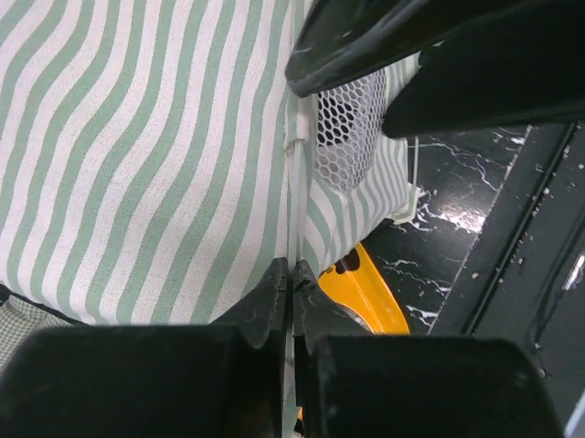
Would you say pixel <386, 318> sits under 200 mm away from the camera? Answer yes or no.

no

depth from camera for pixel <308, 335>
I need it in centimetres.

7.3 cm

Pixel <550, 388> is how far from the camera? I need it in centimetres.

38.5 cm

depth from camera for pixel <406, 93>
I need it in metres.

0.131 m

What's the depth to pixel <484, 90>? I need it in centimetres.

10.6 cm

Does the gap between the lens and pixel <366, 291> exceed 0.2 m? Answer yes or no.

yes

